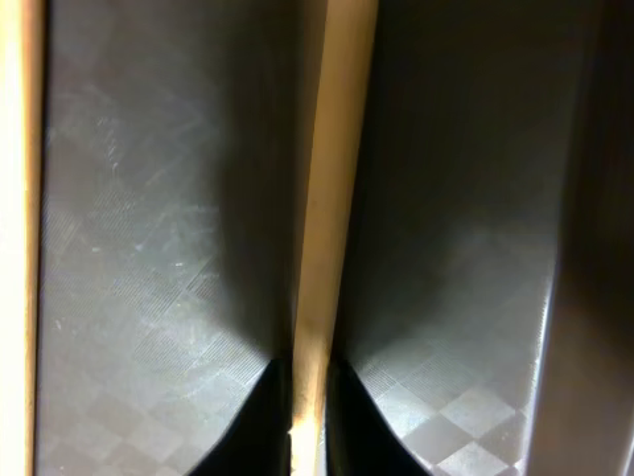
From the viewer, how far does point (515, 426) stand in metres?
0.098

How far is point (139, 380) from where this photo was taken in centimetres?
9.8

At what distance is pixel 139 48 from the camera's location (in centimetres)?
7.0

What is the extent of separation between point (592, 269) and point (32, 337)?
0.384ft

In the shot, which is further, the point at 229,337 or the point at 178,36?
the point at 229,337

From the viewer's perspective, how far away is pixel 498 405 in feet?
0.312

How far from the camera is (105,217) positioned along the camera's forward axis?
0.271 ft

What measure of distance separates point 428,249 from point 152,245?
0.176 ft

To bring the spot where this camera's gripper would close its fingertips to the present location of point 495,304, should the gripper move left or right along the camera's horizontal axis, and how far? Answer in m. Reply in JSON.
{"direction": "right", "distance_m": 0.039}

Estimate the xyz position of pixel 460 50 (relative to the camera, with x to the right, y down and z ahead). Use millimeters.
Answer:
(23, -30, 70)

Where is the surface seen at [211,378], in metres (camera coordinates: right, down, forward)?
(-0.024, 0.032, 0.096)

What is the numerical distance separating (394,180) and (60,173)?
63 mm

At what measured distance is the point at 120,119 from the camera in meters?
0.075

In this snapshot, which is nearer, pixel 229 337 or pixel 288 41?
pixel 288 41

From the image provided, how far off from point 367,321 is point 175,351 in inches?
1.69

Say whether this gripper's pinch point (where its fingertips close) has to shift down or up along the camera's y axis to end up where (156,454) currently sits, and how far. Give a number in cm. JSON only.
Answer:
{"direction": "down", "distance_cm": 2.0}

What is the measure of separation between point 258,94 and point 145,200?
30mm

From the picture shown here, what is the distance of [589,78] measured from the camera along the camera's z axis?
6.9 cm

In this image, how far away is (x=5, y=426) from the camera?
105 mm

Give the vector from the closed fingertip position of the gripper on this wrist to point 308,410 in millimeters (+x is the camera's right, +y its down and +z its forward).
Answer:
(2, 1, -8)

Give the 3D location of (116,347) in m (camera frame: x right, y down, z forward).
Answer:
(-0.045, 0.025, 0.094)

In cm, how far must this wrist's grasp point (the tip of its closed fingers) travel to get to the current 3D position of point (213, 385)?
2.0

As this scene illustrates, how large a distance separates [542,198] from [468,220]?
0.013m

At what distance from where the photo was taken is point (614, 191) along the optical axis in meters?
0.073
